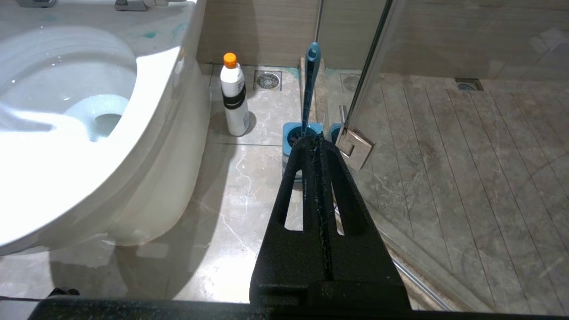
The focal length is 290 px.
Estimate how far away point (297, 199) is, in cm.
73.2
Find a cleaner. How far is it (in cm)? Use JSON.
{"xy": [235, 100], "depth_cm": 70.2}
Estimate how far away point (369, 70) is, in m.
0.38
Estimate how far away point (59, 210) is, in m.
0.32
